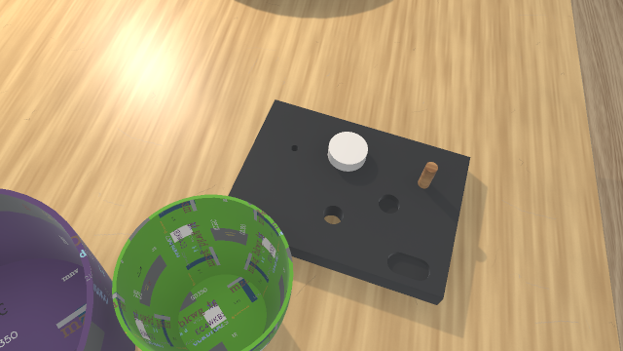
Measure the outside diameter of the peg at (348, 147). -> 1 inch.
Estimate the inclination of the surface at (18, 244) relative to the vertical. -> 4 deg.
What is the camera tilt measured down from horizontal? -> 59 deg.
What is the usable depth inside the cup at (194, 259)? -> 3 inches.
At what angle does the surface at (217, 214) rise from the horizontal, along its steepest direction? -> 85 deg.
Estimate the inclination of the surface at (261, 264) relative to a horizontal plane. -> 77 deg.
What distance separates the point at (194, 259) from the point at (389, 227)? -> 5 inches.
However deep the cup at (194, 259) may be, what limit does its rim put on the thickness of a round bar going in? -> 3 inches.
